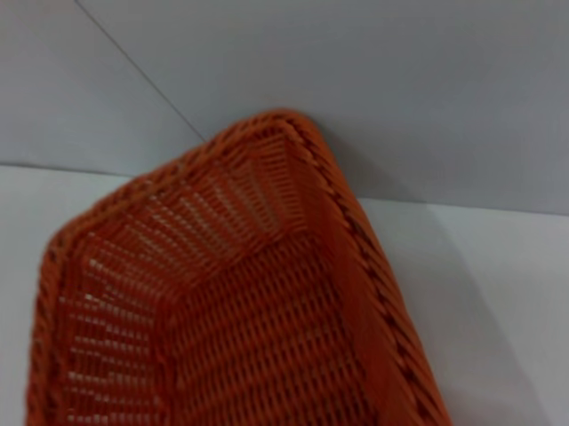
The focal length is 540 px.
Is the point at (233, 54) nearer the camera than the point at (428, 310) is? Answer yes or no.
Yes
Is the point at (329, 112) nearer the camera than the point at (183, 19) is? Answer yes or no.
No
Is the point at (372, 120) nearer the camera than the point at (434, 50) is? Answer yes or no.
No
